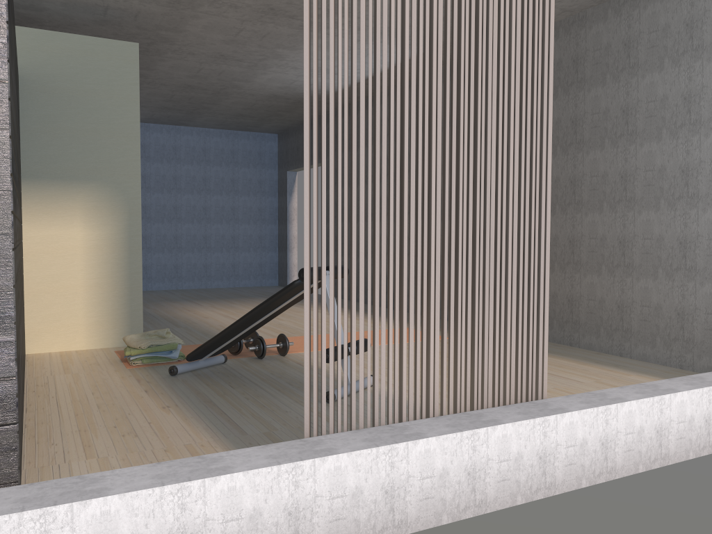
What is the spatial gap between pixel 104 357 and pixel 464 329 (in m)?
3.32

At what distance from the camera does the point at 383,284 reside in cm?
219

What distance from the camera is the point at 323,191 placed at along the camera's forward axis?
2062 mm

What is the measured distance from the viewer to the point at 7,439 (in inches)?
83.2

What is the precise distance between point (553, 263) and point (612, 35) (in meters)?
1.88

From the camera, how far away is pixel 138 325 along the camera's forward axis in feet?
17.0

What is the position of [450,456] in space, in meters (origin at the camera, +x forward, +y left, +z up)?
(2.10, -0.32, -0.65)

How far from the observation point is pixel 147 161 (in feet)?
33.4

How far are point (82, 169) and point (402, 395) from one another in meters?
3.78

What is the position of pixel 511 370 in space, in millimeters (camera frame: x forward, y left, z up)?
(2492, -628, -417)

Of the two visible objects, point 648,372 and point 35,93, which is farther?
point 35,93

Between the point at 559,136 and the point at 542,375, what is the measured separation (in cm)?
326

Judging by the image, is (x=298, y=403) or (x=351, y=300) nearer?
(x=351, y=300)

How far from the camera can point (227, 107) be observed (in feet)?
29.1

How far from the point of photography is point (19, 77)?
471 cm

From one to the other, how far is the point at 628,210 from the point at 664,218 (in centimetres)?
31

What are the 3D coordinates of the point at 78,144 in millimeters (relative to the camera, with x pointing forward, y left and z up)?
(4916, 2215, 978)

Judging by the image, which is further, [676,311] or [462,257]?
[676,311]

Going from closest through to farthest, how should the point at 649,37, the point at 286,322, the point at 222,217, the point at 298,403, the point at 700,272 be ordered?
the point at 298,403 → the point at 700,272 → the point at 649,37 → the point at 286,322 → the point at 222,217

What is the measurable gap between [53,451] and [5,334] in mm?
809

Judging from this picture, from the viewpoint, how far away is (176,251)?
10.5m

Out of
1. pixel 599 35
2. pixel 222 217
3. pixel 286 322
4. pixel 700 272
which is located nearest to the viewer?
pixel 700 272

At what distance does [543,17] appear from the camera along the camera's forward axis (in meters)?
2.51
